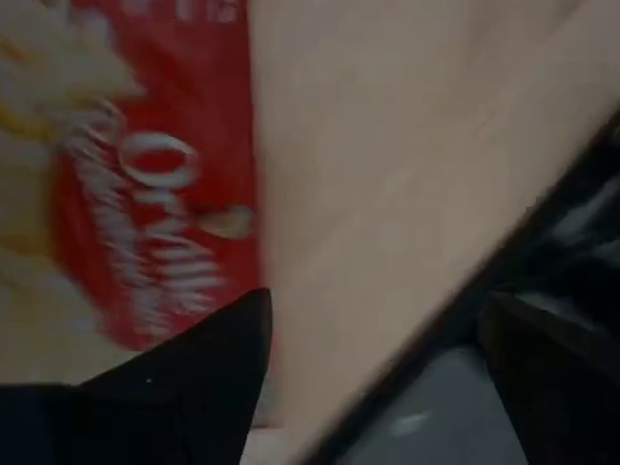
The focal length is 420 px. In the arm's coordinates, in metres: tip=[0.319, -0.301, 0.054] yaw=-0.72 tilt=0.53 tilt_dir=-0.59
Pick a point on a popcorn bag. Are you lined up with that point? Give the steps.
Popcorn bag: pixel (91, 182)
Spot straight below the gripper: (286, 245)
Error right in the image ≈ -0.062 m
Error up in the image ≈ 0.030 m
Image right, in the arm's axes = (cos(yaw), sin(yaw)) = (cos(-0.72), sin(-0.72)) = (0.752, -0.659)
Image up, in the arm's axes = (-sin(yaw), cos(yaw)) = (0.659, 0.752)
Move = error right × image right + error up × image up = -0.062 × (0.752, -0.659) + 0.030 × (0.659, 0.752) = (-0.027, 0.063) m
Target = tip + move = (0.319, -0.301) + (-0.027, 0.063) = (0.292, -0.238) m
Length of the move = √((-0.027)² + 0.063²) = 0.069 m
Lined up (within 0.02 m)? 0.069 ≥ 0.02, so no
